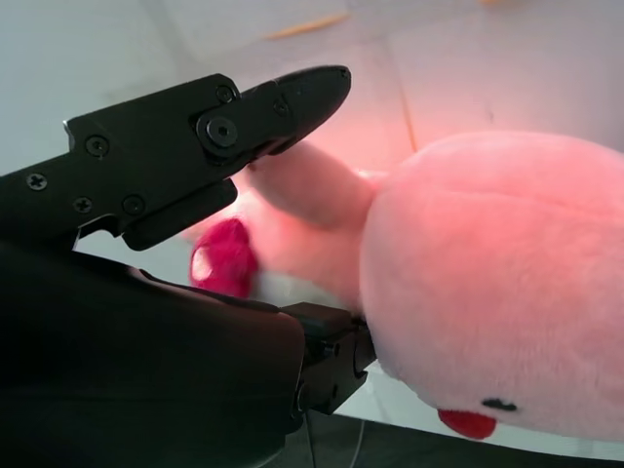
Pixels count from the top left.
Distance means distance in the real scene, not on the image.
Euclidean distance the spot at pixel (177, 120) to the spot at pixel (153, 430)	2.2 in
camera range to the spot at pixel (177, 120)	2.9 in
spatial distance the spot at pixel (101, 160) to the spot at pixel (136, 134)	0.3 in
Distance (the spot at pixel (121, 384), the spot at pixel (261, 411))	1.2 in
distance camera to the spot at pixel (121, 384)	2.3 in
